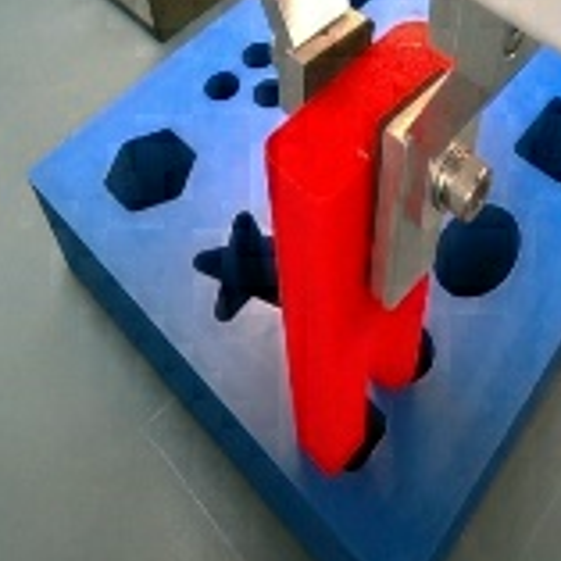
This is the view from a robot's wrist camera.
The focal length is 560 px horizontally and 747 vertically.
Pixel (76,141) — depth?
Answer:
It's roughly 292mm from the lens.
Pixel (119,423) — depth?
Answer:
It's roughly 267mm from the lens.
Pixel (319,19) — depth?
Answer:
It's roughly 132mm from the lens.
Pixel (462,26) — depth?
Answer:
It's roughly 99mm from the lens.
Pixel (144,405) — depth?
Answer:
It's roughly 271mm from the lens.
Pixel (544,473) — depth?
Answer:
It's roughly 233mm from the lens.
